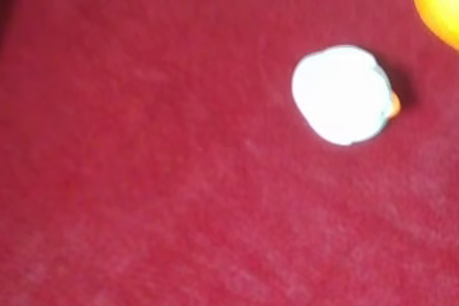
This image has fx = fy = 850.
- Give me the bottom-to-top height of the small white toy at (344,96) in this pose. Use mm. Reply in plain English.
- Its top is 40 millimetres up.
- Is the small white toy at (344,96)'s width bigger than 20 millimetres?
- Yes
